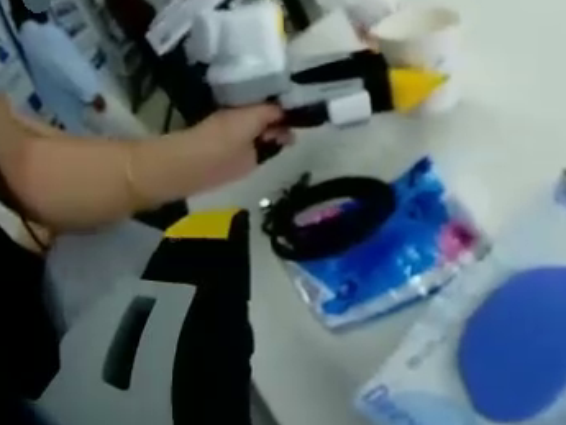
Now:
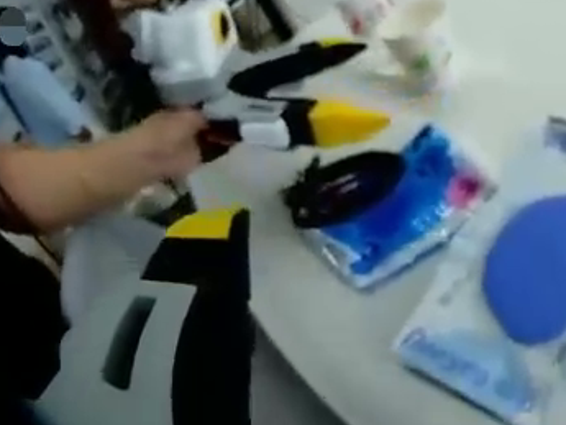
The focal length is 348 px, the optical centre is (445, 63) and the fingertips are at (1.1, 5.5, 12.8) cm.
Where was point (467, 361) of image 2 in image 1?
out of view
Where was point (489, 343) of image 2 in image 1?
[453, 414]
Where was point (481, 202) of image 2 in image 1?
[472, 259]
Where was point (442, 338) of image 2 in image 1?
[404, 400]
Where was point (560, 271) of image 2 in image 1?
[544, 351]
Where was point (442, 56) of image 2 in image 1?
[448, 74]
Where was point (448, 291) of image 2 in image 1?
[419, 353]
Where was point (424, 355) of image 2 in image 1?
[383, 414]
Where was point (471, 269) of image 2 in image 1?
[447, 333]
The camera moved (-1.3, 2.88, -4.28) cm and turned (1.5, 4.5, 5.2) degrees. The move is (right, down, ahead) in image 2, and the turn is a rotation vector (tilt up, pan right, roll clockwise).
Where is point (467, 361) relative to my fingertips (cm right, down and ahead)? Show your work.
Match in image 1: out of view, so can't triangulate
Depth by eye ≈ 14.4 cm
Right of the camera ≈ 1.2 cm
Down from the camera ≈ 17.0 cm
From the fingertips = (right, down, depth) − fingertips = (1.2, 17.0, 14.4) − (1.1, 5.5, 12.8) = (0.1, 11.5, 1.6) cm
Between the fingers? no
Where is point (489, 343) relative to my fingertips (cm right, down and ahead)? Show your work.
Match in image 1: (453, 414)
Lens distortion: too large to triangulate
Depth by eye ≈ 15.6 cm
Right of the camera ≈ 2.6 cm
Down from the camera ≈ 16.7 cm
From the fingertips = (right, down, depth) − fingertips = (2.6, 16.7, 15.6) − (1.1, 5.5, 12.8) = (1.5, 11.2, 2.8) cm
Between the fingers? no
